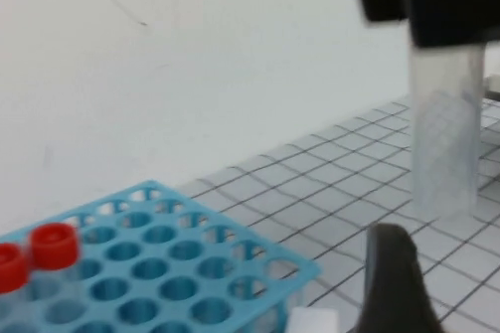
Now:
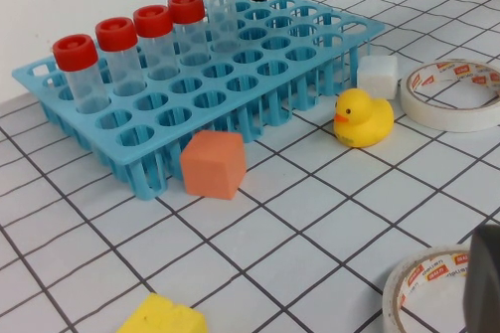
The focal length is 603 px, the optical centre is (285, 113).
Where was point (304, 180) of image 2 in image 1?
out of view
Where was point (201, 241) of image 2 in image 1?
out of view
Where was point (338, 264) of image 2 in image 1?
out of view
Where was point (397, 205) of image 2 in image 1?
out of view
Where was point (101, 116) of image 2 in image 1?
out of view
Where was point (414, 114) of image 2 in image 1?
out of view
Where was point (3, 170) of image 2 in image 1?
out of view
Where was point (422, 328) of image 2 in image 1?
out of view
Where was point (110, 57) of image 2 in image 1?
out of view
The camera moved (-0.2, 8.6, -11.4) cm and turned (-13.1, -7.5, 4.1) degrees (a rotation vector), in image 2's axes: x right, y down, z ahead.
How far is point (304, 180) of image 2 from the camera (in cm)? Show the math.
Match in image 1: out of view, so can't triangulate
Depth: about 44.9 cm
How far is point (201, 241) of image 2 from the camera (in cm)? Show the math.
Match in image 1: out of view, so can't triangulate
Depth: about 40.2 cm
